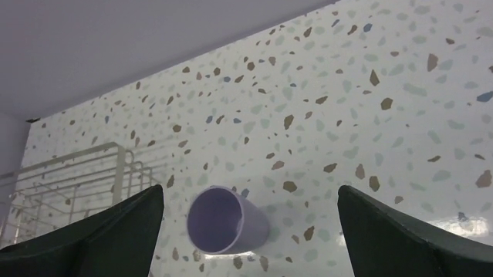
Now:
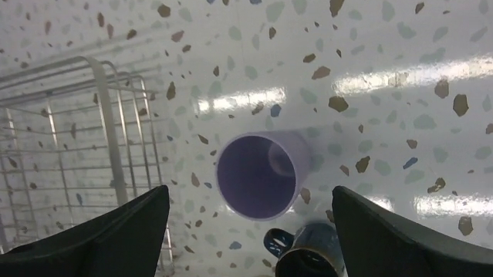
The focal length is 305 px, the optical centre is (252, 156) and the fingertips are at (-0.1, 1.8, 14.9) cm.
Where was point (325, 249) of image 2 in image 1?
out of view
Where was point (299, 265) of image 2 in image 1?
out of view
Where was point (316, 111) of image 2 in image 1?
[274, 192]
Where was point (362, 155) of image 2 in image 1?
[309, 225]
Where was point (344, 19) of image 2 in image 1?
[293, 131]
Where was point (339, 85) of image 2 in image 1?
[290, 173]
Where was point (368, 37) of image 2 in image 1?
[308, 141]
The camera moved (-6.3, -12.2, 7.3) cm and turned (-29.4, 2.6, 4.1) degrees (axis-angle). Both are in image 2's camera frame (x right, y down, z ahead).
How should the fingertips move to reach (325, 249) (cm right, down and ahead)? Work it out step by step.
In image 1: out of view, so can't triangulate
Depth: about 29.0 cm
Right of the camera = (x - centre x) * depth / focal length = (325 - 252) * 29.0 / 305 = 6.9 cm
Down from the camera = (y - centre y) * depth / focal length = (249 - 156) * 29.0 / 305 = 8.8 cm
Offset = (right, down, depth) - fingertips = (6.9, 8.8, 29.0) - (-0.1, 1.8, 14.9) = (7.0, 7.0, 14.1) cm
Would closing now pinch that exact spot? no
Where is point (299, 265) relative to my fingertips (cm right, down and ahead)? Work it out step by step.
In image 1: out of view, so can't triangulate
Depth: about 33.5 cm
Right of the camera = (x - centre x) * depth / focal length = (299 - 252) * 33.5 / 305 = 5.2 cm
Down from the camera = (y - centre y) * depth / focal length = (265 - 156) * 33.5 / 305 = 12.0 cm
Offset = (right, down, depth) - fingertips = (5.2, 12.0, 33.5) - (-0.1, 1.8, 14.9) = (5.3, 10.2, 18.6) cm
Would closing now pinch that exact spot? no
